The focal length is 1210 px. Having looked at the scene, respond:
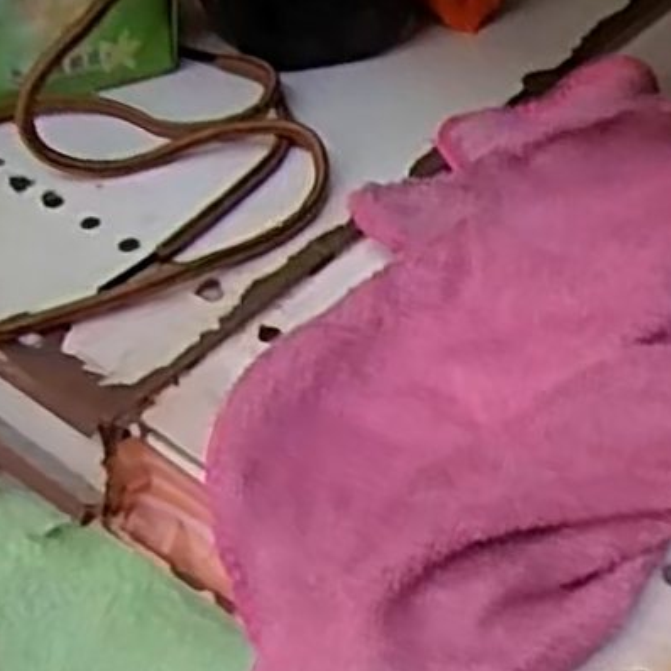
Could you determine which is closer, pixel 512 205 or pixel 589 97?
pixel 512 205

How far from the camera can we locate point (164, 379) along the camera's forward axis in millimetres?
292

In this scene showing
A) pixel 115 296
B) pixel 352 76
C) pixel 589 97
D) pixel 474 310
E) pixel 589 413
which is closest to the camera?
pixel 589 413

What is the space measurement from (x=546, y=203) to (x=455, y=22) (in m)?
0.132

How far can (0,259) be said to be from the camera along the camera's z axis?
0.333m

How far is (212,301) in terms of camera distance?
1.036 ft

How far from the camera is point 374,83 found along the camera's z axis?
38.8 cm

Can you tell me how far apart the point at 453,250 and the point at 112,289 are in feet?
0.293

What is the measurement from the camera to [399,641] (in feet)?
0.737

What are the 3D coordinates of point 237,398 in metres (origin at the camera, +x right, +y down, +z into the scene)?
(-0.022, 0.014, 0.270)

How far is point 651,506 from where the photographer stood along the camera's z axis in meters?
0.232

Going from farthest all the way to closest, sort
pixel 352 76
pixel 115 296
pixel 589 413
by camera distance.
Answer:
pixel 352 76
pixel 115 296
pixel 589 413

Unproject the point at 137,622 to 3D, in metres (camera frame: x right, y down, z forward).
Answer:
(-0.095, 0.138, 0.596)

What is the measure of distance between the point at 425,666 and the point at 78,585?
0.429 m

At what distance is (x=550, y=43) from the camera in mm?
402

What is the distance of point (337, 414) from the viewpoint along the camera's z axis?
27.3cm

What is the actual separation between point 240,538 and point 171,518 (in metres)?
0.036

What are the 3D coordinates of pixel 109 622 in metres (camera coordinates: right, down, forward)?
(-0.110, 0.139, 0.599)

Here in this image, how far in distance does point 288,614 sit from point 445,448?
4.8 centimetres

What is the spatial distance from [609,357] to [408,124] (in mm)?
133

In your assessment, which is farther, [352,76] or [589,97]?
[352,76]

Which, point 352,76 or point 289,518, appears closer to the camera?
point 289,518

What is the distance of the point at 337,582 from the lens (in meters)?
0.237
